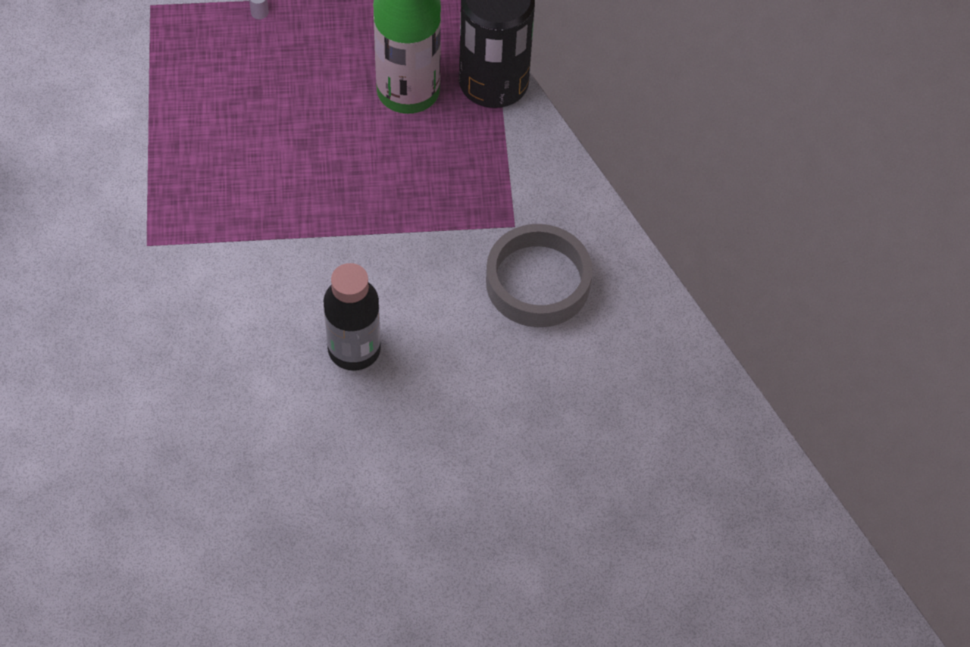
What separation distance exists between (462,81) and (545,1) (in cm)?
93.1

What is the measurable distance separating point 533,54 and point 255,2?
86.2 cm

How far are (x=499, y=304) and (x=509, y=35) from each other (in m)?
0.24

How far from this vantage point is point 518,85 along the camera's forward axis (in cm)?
172.0

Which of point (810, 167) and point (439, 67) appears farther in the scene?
point (810, 167)

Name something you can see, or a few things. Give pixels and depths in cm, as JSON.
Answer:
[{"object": "cap", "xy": [259, 8], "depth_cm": 177.3}, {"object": "bottle", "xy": [352, 318], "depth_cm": 152.3}]

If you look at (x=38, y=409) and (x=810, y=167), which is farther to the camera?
(x=810, y=167)

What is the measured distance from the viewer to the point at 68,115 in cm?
172.3

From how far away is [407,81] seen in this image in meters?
1.69

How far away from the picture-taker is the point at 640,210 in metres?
2.45

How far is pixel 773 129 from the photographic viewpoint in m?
2.52

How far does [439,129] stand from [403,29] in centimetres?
12.6

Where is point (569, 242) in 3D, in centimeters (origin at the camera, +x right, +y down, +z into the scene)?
(7.4, -7.1, 163.8)

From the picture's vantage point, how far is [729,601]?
1.49 metres

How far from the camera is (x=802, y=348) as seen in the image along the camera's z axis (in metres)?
2.35

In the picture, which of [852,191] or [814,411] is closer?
[814,411]

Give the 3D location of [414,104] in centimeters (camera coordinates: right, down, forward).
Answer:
(-6.5, -20.3, 172.3)

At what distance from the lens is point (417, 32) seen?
1.64 metres
